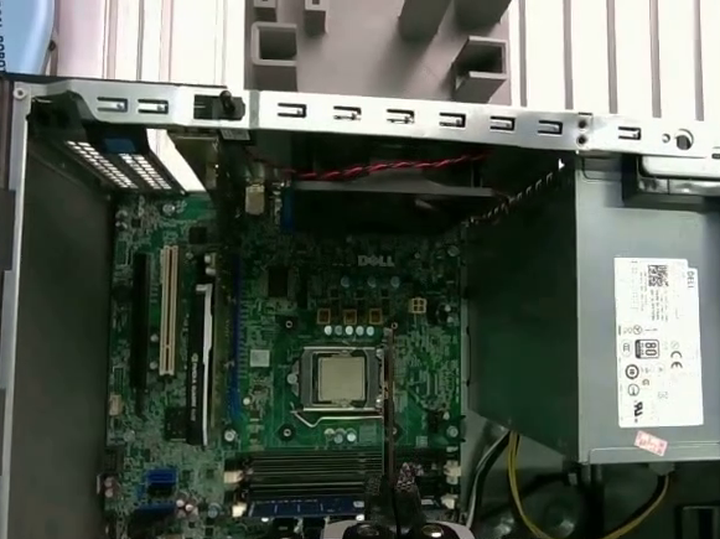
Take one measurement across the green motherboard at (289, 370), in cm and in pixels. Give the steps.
Real size ≈ 24.3 cm
Endpoints: (110, 365), (461, 376)
Apparent size = √((461 - 110)² + (376 - 365)²) = 351 px
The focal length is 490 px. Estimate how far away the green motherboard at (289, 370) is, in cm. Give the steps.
Depth = focal length · real size / apparent size = 490 · 24.3 / 351 = 33.9 cm
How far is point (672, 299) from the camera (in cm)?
22.7
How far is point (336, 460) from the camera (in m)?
0.338
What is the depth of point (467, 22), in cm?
38.2
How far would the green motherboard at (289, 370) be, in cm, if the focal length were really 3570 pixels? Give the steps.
Depth = focal length · real size / apparent size = 3570 · 24.3 / 351 = 247.2 cm
